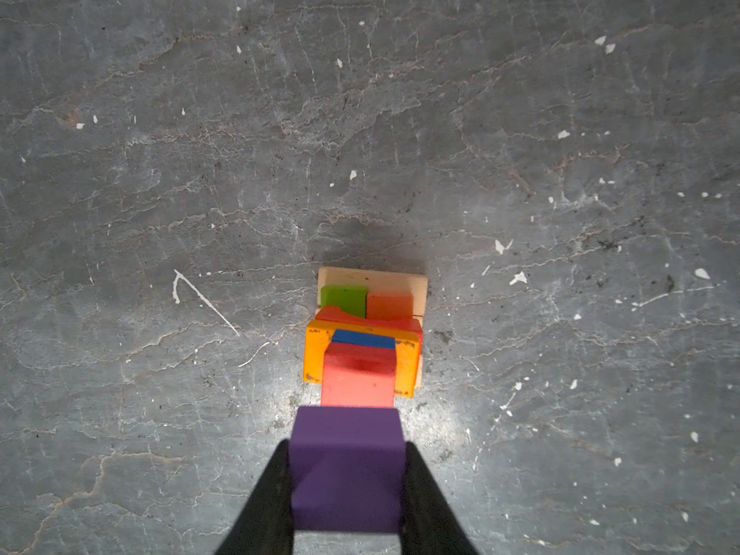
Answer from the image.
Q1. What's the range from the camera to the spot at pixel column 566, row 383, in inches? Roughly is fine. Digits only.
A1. 9

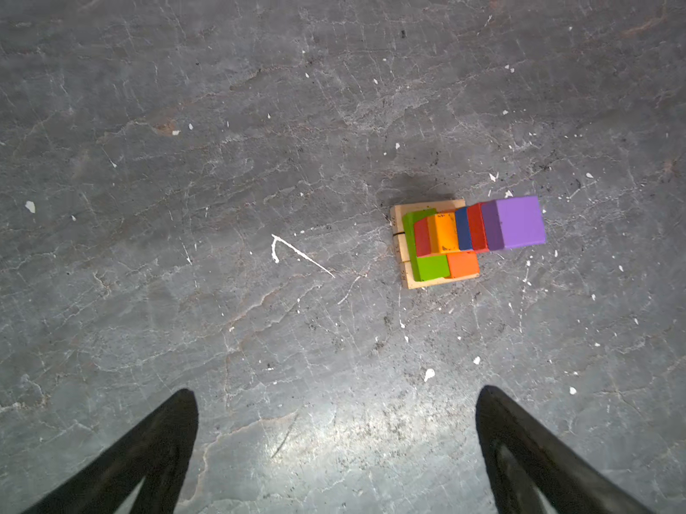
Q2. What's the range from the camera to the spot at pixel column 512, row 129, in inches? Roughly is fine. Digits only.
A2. 13

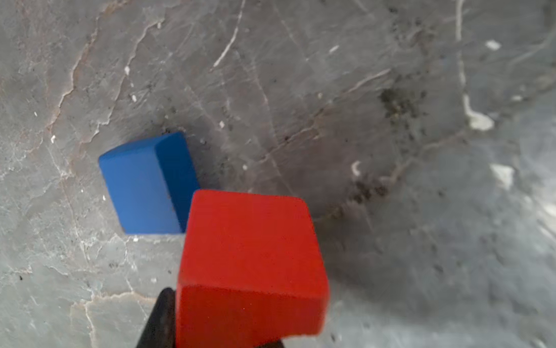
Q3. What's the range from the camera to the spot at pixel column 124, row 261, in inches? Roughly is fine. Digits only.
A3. 6

